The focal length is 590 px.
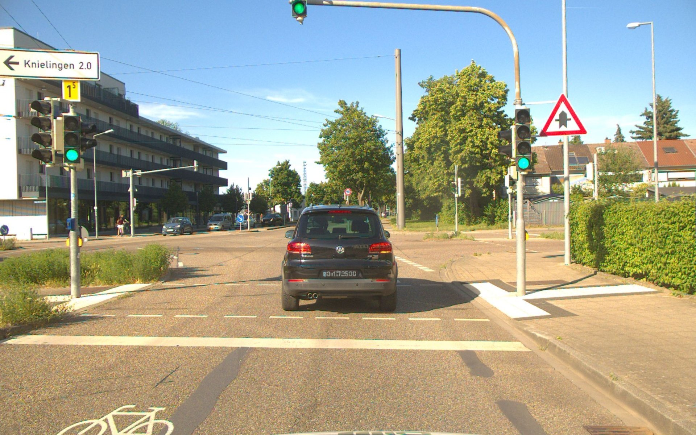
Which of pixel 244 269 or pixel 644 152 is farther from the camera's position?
pixel 644 152

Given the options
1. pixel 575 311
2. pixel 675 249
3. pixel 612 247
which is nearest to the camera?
pixel 575 311

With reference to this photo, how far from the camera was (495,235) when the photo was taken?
111ft

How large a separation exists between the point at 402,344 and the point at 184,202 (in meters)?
63.7

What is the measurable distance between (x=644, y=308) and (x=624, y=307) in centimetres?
28

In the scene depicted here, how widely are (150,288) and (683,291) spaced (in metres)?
9.93

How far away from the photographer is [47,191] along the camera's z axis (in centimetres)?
4725

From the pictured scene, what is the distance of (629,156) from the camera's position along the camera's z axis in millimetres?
52380

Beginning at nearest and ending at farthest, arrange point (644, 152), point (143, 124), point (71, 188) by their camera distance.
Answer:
point (71, 188)
point (644, 152)
point (143, 124)

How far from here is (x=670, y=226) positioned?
10119 millimetres

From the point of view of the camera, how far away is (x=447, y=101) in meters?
42.2

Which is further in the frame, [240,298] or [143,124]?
[143,124]

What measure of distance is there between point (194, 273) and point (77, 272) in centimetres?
288

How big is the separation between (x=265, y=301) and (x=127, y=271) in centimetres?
445

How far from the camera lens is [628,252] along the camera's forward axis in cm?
1181

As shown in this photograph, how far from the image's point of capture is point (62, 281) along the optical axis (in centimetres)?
1317

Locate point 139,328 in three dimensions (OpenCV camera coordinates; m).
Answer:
(-2.84, 1.45, 7.78)

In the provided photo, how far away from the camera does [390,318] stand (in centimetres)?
877

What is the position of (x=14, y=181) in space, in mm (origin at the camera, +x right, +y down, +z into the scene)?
(-27553, -2503, 47567)

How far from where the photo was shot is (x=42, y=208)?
49392mm

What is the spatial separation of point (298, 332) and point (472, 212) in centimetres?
3664

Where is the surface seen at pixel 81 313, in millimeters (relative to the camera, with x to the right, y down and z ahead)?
(-4202, 1454, 9015)

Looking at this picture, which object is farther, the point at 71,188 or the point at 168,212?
the point at 168,212
